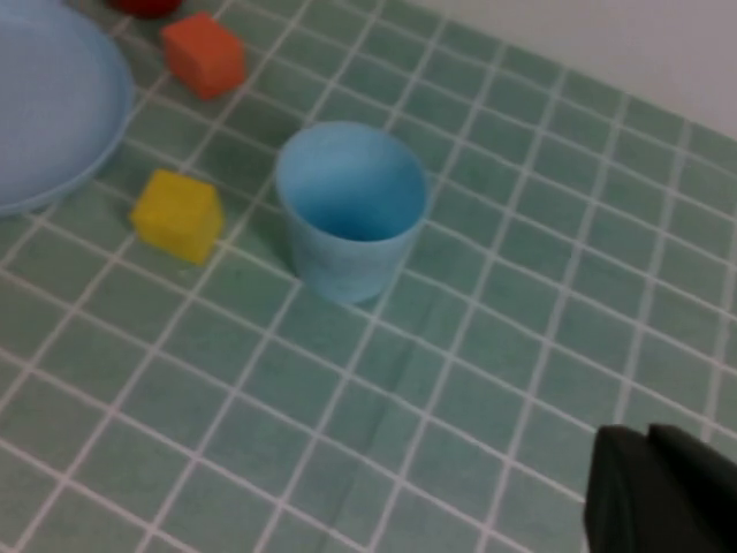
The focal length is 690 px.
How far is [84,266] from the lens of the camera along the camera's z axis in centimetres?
39.2

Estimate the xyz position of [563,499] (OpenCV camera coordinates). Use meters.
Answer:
(0.106, 0.112, 0.365)

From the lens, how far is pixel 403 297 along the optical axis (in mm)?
410

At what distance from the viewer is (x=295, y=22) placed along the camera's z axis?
0.517 meters

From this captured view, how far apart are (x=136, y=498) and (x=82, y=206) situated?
175 mm

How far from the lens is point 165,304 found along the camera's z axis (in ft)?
1.269

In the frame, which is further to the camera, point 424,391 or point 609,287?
point 609,287

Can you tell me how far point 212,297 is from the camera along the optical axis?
0.393 metres

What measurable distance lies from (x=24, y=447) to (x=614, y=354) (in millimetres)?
324

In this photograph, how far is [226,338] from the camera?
1.254ft

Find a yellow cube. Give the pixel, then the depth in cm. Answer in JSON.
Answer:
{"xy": [177, 216], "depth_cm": 37.5}

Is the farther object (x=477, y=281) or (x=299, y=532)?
(x=477, y=281)

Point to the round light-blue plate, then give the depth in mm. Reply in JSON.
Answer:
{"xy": [51, 111], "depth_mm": 435}

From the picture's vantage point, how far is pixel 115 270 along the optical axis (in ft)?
1.291

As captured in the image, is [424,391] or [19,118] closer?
[424,391]

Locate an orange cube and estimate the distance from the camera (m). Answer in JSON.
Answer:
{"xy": [204, 51], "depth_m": 0.443}

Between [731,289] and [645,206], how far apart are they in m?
0.077

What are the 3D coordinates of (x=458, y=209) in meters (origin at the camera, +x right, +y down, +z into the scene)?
(0.064, -0.050, 0.451)

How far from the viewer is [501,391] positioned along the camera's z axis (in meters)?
0.391

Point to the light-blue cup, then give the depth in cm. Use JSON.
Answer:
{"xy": [351, 211], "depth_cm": 41.2}
